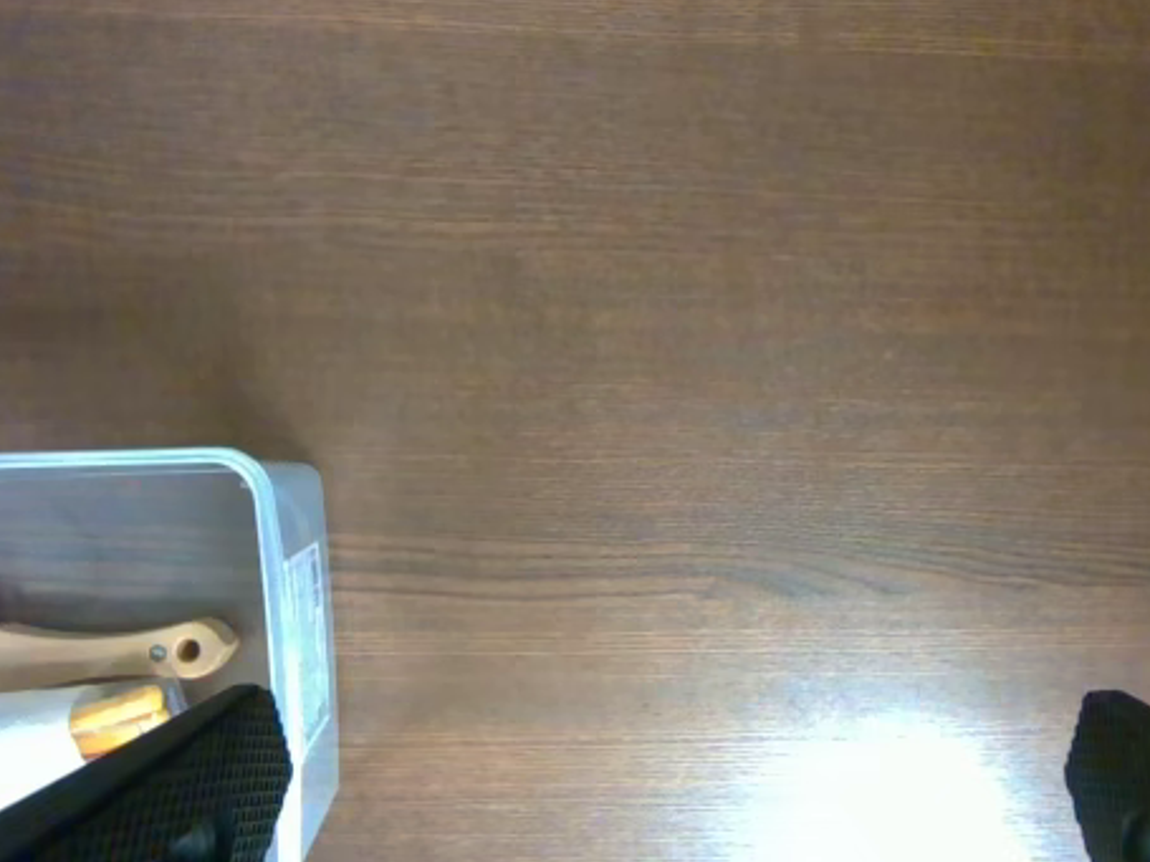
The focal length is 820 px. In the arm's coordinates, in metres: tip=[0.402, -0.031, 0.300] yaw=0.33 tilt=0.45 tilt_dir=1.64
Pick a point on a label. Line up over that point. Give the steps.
Label: pixel (309, 618)
Where the gripper would land: (594, 499)
Offset right in the image: about -0.119 m
Offset up in the image: about -0.045 m
Image right, in the arm's axes = (cos(yaw), sin(yaw)) = (cos(0.33), sin(0.33)) = (0.946, 0.324)
Image up, in the arm's axes = (-sin(yaw), cos(yaw)) = (-0.324, 0.946)
Move = offset right * image right + offset up * image up = -0.119 * (0.946, 0.324) + (-0.045) * (-0.324, 0.946) = (-0.098, -0.081) m
Goal = tip + move = (0.402, -0.031) + (-0.098, -0.081) = (0.304, -0.112) m
Distance to move = sqrt((-0.098)^2 + (-0.081)^2) = 0.127 m
Lined up already (within 0.02 m)? 0.127 >= 0.02, so no
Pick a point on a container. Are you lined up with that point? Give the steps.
Container: pixel (97, 542)
Where the gripper would land: (594, 499)
Offset right in the image: about -0.231 m
Offset up in the image: about -0.020 m
Image right, in the arm's axes = (cos(yaw), sin(yaw)) = (cos(0.33), sin(0.33)) = (0.946, 0.324)
Image up, in the arm's axes = (-sin(yaw), cos(yaw)) = (-0.324, 0.946)
Move = offset right * image right + offset up * image up = -0.231 * (0.946, 0.324) + (-0.020) * (-0.324, 0.946) = (-0.212, -0.094) m
Goal = tip + move = (0.402, -0.031) + (-0.212, -0.094) = (0.190, -0.125) m
Distance to move = sqrt((-0.212)^2 + (-0.094)^2) = 0.232 m
Lined up (within 0.02 m)? 0.232 >= 0.02, so no
